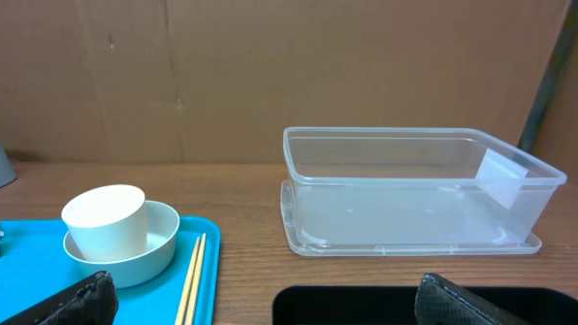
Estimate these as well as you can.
> With the camera held level facing south, which way from centre lies the teal tray at (10,282), west or east?
east
> If the camera pans right, will the teal tray at (10,282) drift toward the middle of the frame?
no
> Of the two sideways gaps around the white cup, is the gap to the left border the smaller one?
yes
